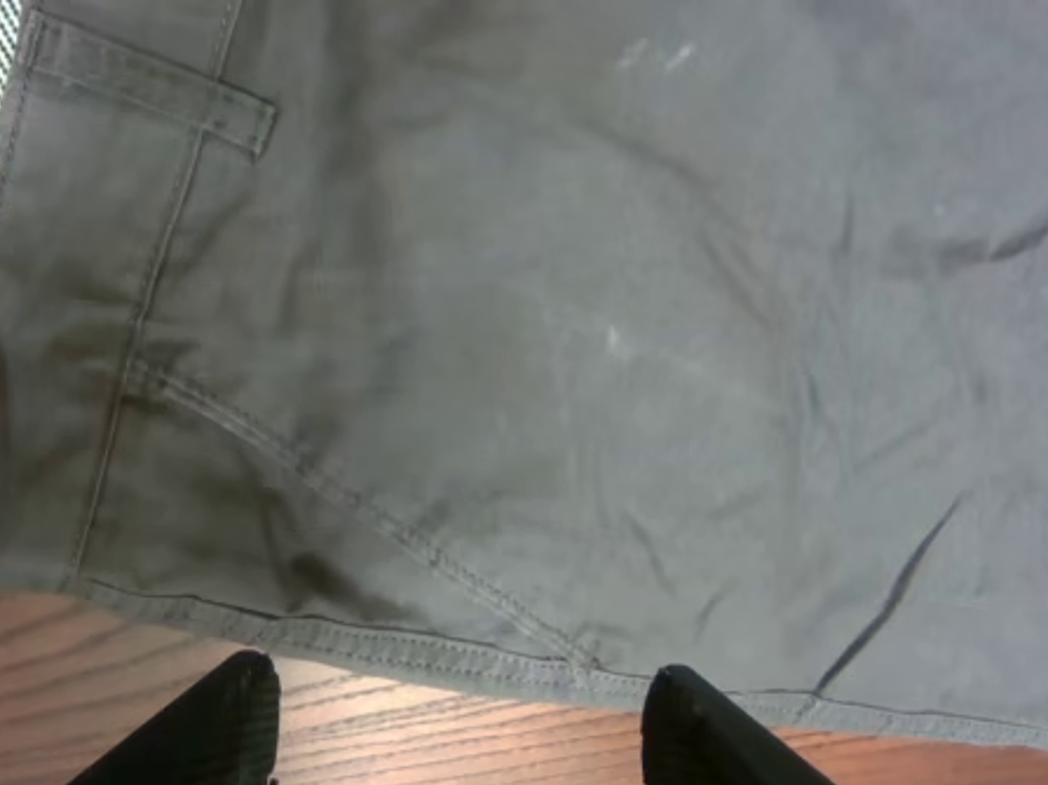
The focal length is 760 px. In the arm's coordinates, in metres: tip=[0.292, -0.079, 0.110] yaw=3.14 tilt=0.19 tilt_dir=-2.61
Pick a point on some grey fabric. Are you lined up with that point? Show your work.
Grey fabric: at (566, 343)
Spot straight below the gripper: (392, 392)
Error right in the image ≈ 0.048 m
Error up in the image ≈ 0.012 m
Image right, in the arm's axes = (cos(yaw), sin(yaw)) = (cos(3.14), sin(3.14)) = (-1.000, 0.002)
Image up, in the arm's axes = (-sin(yaw), cos(yaw)) = (-0.002, -1.000)
Move = error right · image right + error up · image up = 0.048 · (-1.000, 0.002) + 0.012 · (-0.002, -1.000) = (-0.048, -0.012) m
New position = tip + move = (0.292, -0.079) + (-0.048, -0.012) = (0.244, -0.091) m
Length of the move = √((-0.048)² + (-0.012)²) = 0.049 m
Lined up (within 0.02 m)? 0.049 ≥ 0.02, so no
